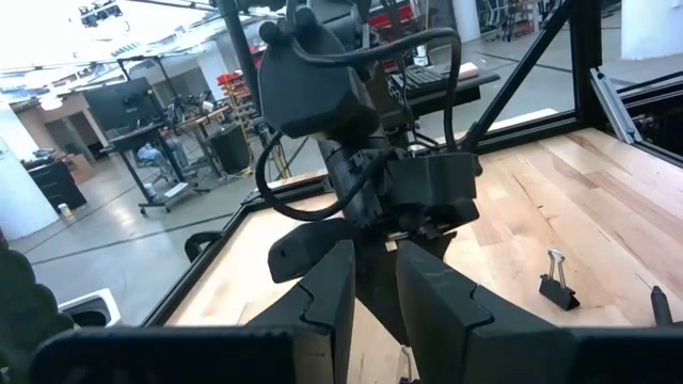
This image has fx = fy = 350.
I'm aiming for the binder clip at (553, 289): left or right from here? Right.
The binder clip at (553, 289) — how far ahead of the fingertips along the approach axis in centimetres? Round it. 18 cm.
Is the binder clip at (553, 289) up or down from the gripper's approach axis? Down.
